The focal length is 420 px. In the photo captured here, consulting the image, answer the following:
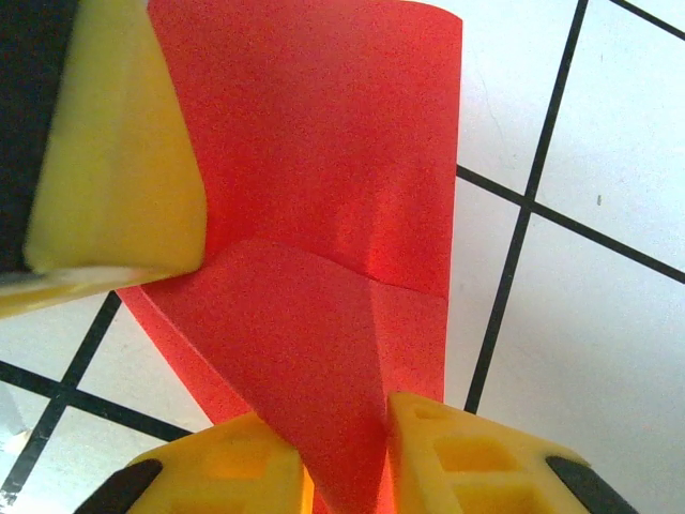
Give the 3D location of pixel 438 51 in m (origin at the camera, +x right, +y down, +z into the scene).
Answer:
(0.031, -0.067, 0.135)

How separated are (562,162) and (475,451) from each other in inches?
4.39

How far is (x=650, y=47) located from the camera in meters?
0.16

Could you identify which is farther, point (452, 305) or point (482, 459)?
point (452, 305)

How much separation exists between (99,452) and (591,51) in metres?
0.20

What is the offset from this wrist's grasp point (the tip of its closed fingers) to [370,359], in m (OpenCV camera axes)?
(0.005, -0.010, 0.014)

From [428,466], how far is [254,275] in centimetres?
6.2

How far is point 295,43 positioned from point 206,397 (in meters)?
0.10

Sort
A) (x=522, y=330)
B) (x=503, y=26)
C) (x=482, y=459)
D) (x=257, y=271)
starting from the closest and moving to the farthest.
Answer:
(x=482, y=459)
(x=257, y=271)
(x=522, y=330)
(x=503, y=26)

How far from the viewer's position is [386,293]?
0.12 m

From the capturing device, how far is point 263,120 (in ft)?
0.39

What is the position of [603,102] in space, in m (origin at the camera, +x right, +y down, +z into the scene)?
(0.095, -0.058, 0.153)

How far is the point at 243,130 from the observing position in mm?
117

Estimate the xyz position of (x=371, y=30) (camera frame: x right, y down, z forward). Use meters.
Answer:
(0.009, -0.072, 0.131)

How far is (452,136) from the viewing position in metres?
0.13

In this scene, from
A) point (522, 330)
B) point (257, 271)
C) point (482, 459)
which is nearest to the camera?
point (482, 459)

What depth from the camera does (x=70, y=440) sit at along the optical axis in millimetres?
98

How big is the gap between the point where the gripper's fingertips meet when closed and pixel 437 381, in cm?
3.3

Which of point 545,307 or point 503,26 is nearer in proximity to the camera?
point 545,307

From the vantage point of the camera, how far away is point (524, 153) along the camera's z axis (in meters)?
0.14

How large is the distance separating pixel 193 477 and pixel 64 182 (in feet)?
0.15

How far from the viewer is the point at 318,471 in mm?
82

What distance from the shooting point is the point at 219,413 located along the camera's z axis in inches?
4.09

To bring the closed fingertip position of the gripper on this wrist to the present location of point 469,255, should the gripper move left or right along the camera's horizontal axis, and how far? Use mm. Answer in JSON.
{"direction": "right", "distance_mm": 37}

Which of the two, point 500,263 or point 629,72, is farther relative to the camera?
point 629,72

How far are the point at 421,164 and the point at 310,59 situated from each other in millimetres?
45

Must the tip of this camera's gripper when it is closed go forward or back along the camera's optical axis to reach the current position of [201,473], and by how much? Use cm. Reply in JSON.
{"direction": "back", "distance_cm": 3.0}
